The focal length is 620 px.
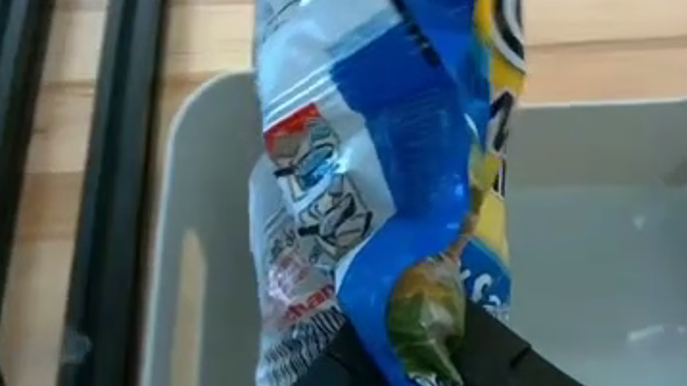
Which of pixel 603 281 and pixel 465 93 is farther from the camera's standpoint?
pixel 603 281

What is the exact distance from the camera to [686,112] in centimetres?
19.0

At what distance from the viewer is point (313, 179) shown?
0.271 ft

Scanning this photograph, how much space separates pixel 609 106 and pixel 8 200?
0.733 feet

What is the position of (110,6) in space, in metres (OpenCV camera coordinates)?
(-0.099, -0.079, 0.263)

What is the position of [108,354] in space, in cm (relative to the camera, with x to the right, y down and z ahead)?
(-7.9, 5.4, 20.9)

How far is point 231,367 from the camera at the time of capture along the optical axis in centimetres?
21.6

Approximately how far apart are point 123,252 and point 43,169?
0.06m

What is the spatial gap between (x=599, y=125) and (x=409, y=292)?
6.25 inches

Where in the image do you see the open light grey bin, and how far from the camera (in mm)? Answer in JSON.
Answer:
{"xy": [686, 248], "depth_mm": 225}

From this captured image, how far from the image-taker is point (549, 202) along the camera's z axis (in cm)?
23.5

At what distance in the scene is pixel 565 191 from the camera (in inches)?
9.30

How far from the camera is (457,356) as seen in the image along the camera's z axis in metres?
0.07

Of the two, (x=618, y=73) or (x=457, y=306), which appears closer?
(x=457, y=306)

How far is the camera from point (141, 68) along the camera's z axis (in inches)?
9.94

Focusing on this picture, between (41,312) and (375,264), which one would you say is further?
(41,312)

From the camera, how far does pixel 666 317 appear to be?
218 millimetres
